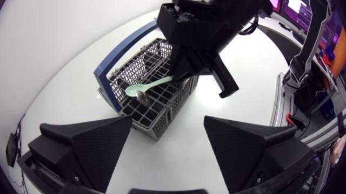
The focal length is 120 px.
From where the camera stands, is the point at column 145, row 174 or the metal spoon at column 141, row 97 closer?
The metal spoon at column 141, row 97

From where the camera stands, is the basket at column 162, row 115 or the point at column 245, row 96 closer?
The basket at column 162, row 115

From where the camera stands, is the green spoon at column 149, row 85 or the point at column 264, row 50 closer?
The green spoon at column 149, row 85

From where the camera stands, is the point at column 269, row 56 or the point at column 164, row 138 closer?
The point at column 164, row 138

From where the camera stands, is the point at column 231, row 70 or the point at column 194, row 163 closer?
The point at column 194, row 163

